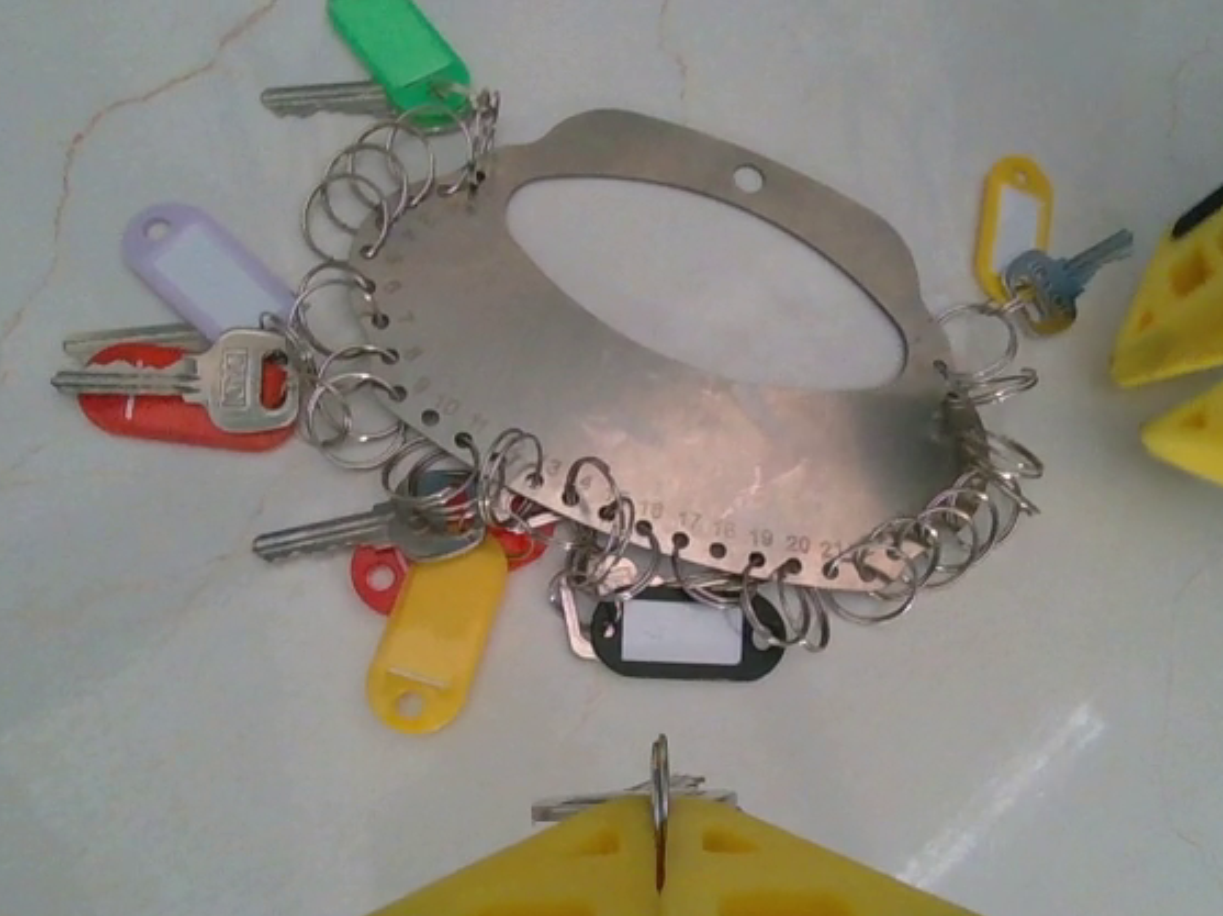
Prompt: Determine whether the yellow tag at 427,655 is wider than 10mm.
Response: yes

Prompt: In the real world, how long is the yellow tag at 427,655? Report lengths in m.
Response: 0.041m or so.

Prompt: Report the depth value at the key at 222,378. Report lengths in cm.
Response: About 19.8cm.

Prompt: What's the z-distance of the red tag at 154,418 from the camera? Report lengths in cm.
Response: About 19.4cm.

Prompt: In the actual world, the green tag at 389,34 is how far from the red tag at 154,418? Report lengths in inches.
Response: Estimated: 4.6in.

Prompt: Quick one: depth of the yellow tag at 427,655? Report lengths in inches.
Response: Close to 7.5in.

